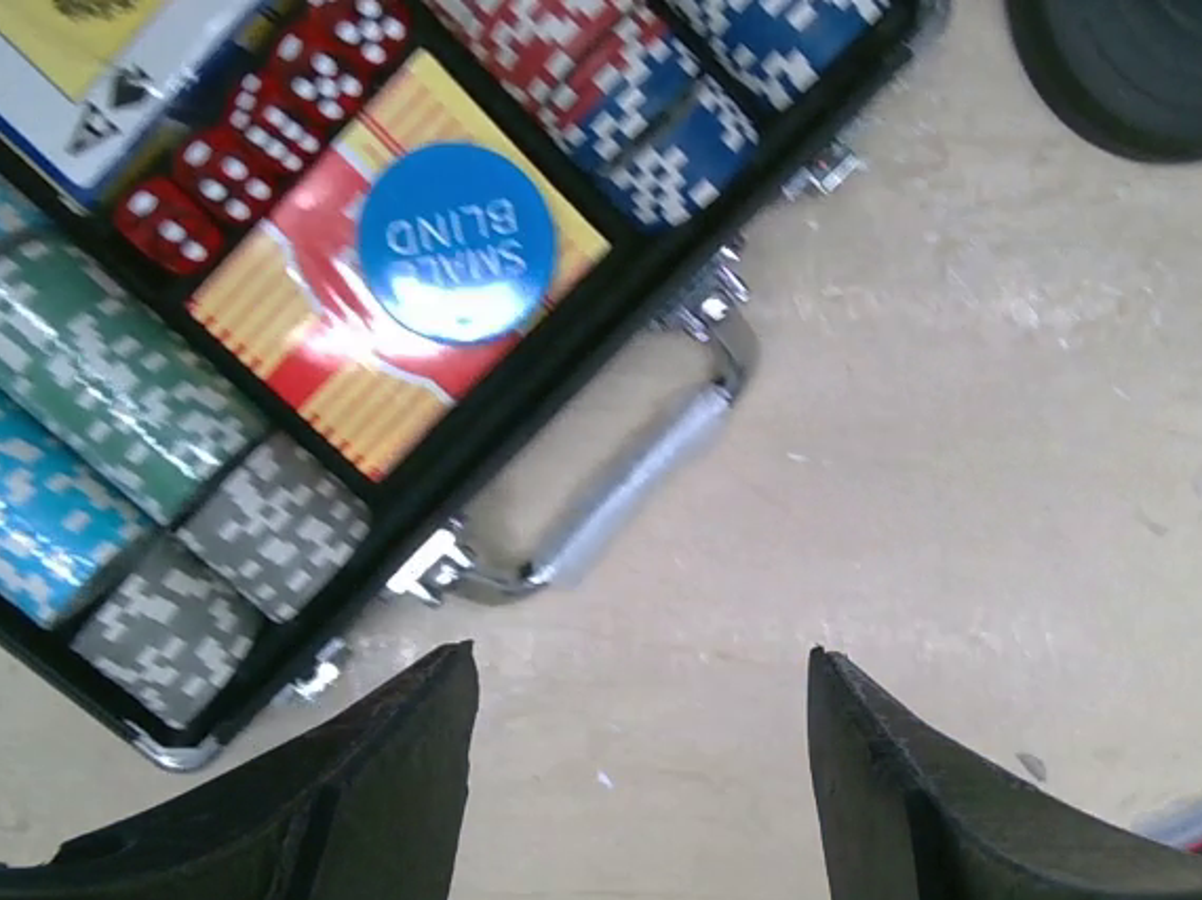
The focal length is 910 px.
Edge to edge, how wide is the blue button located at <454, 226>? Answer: I'd estimate 5.0 centimeters.
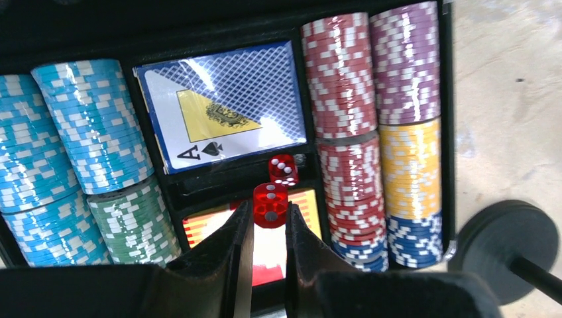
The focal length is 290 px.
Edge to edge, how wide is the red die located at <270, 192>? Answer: I'd estimate 1.7 centimeters.
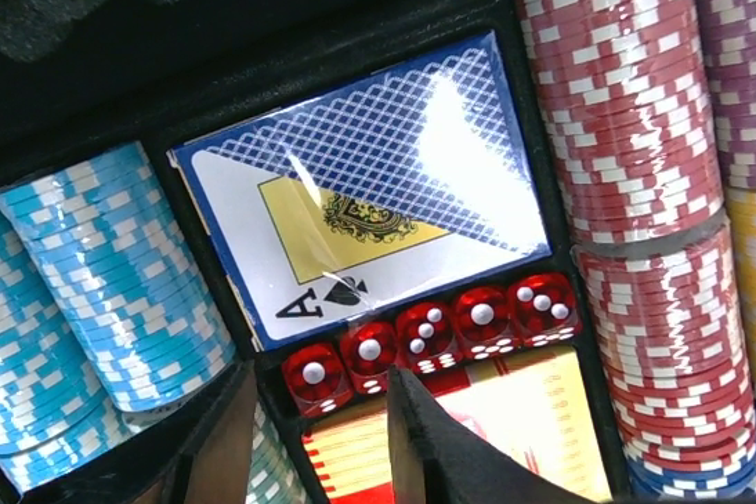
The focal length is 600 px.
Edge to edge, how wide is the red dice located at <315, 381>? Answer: I'd estimate 1.8 centimeters.
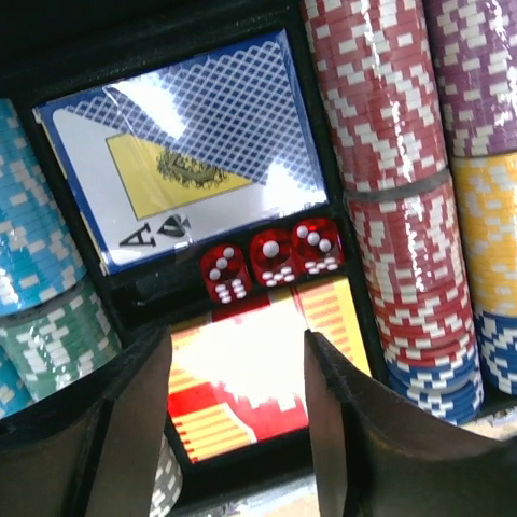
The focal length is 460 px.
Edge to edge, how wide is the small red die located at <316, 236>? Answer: I'd estimate 1.8 centimeters.
